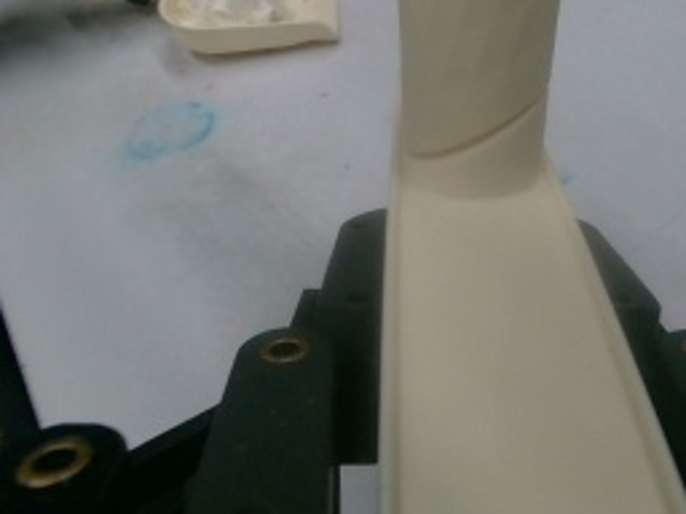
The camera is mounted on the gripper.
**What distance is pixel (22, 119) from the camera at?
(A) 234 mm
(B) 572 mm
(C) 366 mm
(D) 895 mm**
(C) 366 mm

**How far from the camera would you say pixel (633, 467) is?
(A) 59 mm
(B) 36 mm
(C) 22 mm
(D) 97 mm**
(A) 59 mm

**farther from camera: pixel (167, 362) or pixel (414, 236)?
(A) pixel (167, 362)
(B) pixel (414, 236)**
(A) pixel (167, 362)

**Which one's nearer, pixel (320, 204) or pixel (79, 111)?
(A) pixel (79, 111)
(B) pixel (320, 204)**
(B) pixel (320, 204)

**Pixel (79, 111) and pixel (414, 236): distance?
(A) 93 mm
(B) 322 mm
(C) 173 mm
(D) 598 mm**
(B) 322 mm

